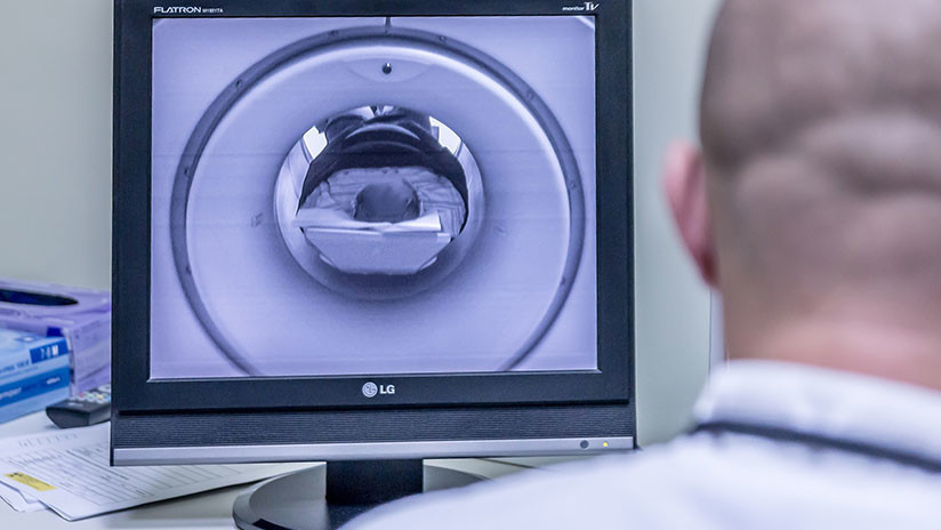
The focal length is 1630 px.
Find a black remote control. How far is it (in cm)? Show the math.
Position in the image: (82, 409)
Opposite edges: (49, 418), (110, 400)
Size in the image = sqrt((110 - 49)^2 + (418 - 400)^2) = 64 px
Physical size ≈ 5.5 cm
Distance from the camera = focal length * physical size / size in the image = 1630 * 5.5 / 64 = 140.1 cm
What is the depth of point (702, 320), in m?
1.40
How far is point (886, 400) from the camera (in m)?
0.78
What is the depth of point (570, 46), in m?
1.24
